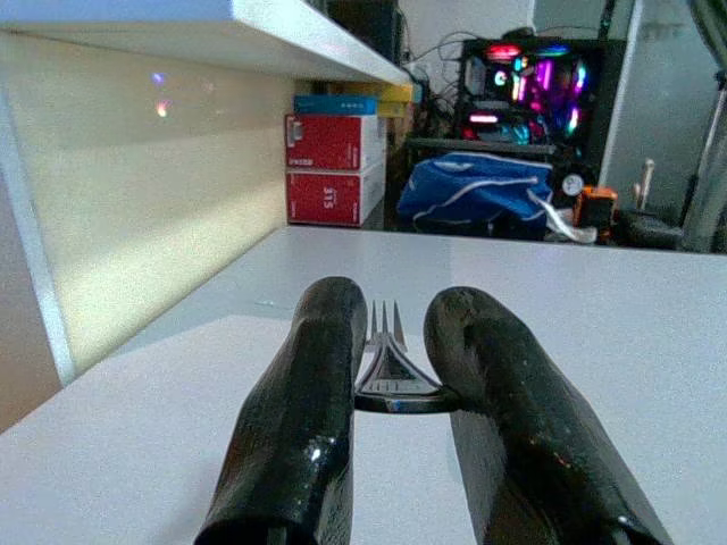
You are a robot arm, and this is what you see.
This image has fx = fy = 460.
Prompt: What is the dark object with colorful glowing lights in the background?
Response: It looks like a desktop computer with colorful lights inside its case.

Prompt: distance from camera to the point at (x=310, y=107) in centimeters?
Response: Measured from the camera, the point at (x=310, y=107) is 91.4 centimetres away.

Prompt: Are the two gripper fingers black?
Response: Yes, both are black.

Prompt: depth from camera for the silver fork @ (x=385, y=348)
I need it in centimeters.
Response: The z-distance from the camera to the silver fork @ (x=385, y=348) is 11.3 centimetres.

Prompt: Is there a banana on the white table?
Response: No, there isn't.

